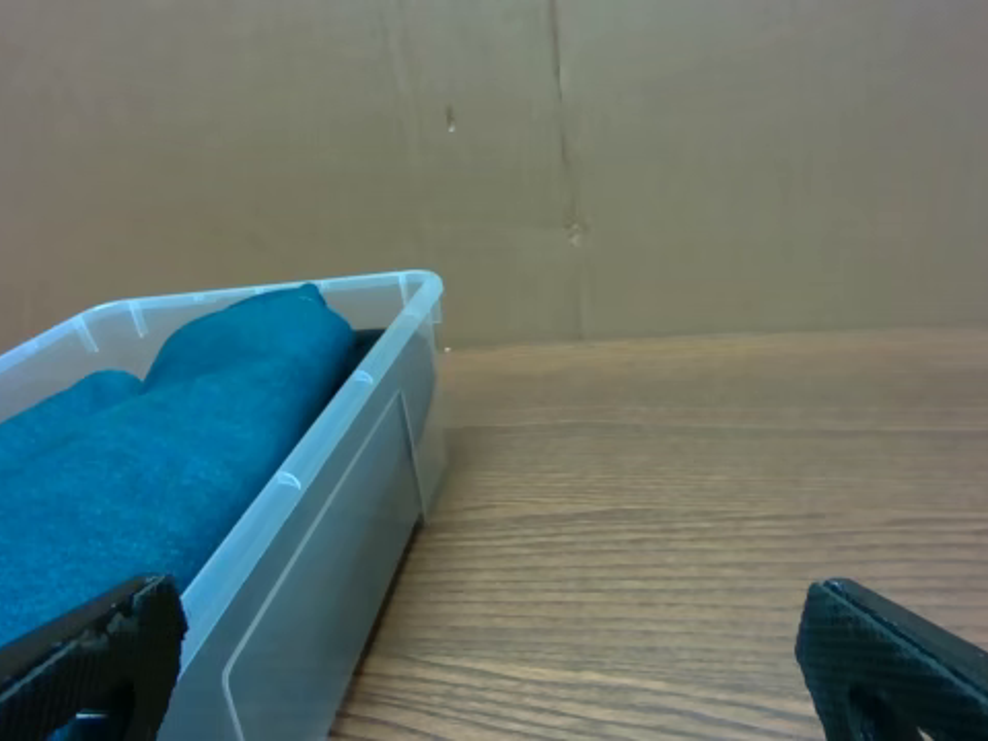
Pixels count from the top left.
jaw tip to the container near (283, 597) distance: 178 millimeters.
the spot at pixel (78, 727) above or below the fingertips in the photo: Below.
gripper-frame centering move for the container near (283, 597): 78 millimeters left and 109 millimeters down.
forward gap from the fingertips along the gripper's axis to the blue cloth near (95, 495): 139 millimeters.
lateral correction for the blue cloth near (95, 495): Left.
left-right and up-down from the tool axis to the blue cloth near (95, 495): 153 millimeters left and 79 millimeters down.
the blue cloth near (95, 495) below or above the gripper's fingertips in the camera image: Above.
